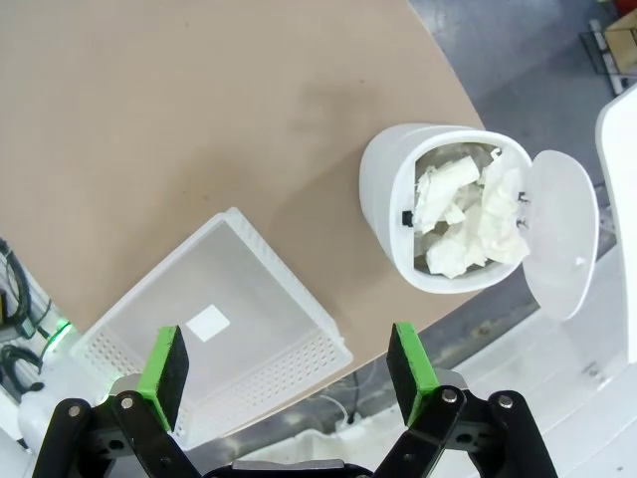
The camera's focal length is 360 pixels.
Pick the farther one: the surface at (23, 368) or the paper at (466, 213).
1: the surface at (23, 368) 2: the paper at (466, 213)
1
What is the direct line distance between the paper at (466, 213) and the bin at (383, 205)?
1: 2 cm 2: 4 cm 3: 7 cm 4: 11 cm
3
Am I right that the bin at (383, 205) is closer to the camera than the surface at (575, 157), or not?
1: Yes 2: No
1
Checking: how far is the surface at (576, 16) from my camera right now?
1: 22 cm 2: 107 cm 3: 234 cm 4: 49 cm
2
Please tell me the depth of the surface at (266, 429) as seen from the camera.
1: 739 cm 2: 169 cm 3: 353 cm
2
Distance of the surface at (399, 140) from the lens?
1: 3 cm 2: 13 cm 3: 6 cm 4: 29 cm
4
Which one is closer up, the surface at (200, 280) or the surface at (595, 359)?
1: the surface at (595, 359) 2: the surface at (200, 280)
2
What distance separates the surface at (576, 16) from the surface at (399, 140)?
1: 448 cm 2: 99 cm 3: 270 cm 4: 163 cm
4
